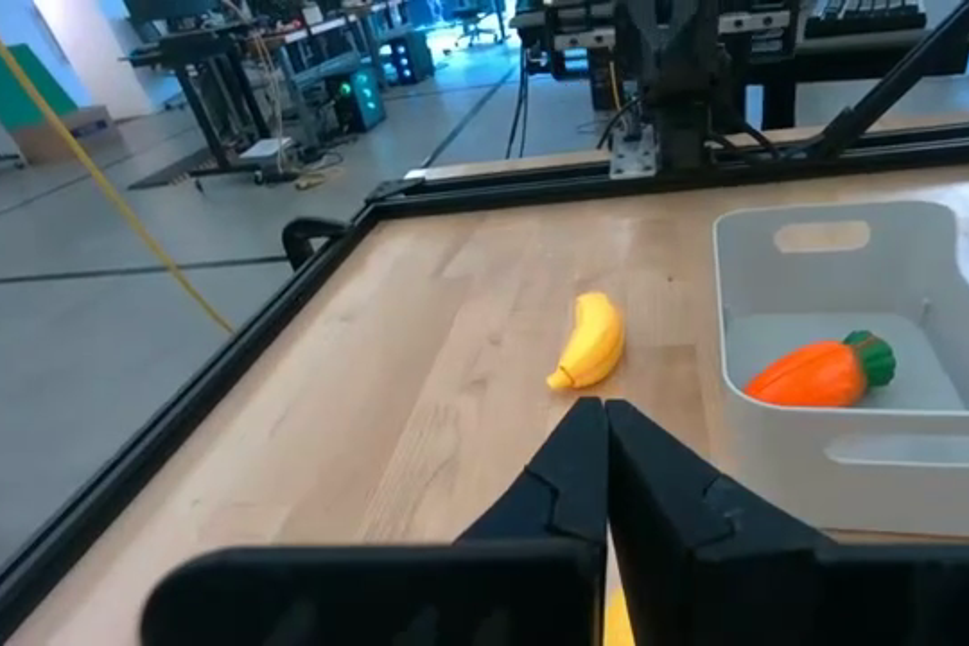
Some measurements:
Determine if the banana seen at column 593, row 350 sits right or left of the carrot in the picture. -> Left
Is the banana narrower than a width of 8 cm? Return a boolean. -> True
